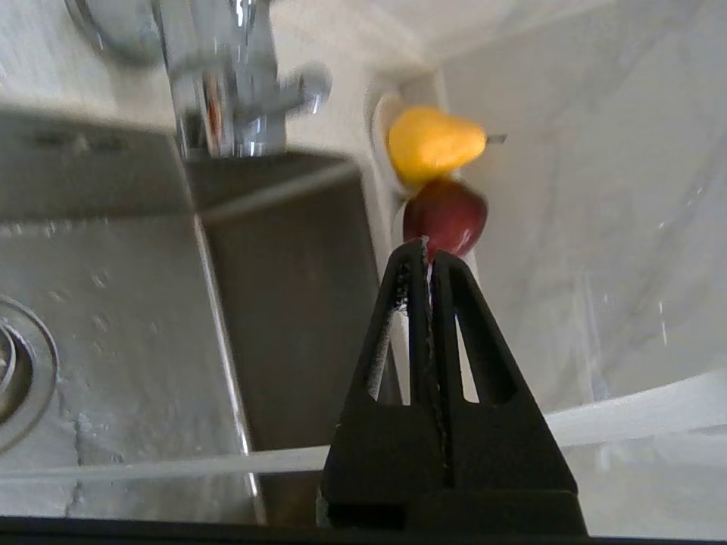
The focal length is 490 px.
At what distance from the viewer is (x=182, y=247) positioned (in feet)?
1.784

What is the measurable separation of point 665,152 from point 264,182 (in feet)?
1.281

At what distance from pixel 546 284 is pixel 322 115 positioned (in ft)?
0.968

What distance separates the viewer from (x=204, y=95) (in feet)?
0.694

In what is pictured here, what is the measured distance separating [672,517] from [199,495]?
1.594 feet

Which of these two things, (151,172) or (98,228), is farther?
(98,228)

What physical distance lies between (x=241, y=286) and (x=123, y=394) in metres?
0.161

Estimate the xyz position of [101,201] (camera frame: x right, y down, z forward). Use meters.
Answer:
(-0.217, -0.058, 0.413)

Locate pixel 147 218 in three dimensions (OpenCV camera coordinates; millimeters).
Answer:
(-222, -55, 513)

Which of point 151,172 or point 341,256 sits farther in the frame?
point 341,256

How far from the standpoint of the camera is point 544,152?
1.700ft

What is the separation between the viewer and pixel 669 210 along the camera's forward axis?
0.465 meters

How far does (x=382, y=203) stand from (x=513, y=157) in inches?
6.36

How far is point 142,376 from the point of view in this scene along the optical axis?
0.480m

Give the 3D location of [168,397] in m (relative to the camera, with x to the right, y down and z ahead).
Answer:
(-0.197, 0.127, 0.499)

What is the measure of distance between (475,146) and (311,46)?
0.183 meters

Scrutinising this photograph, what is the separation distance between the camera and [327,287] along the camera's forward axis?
1.666 ft

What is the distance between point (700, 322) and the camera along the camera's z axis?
0.466 meters

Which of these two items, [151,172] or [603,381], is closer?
[151,172]

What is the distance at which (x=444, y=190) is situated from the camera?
0.485 meters

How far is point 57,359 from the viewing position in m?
0.422
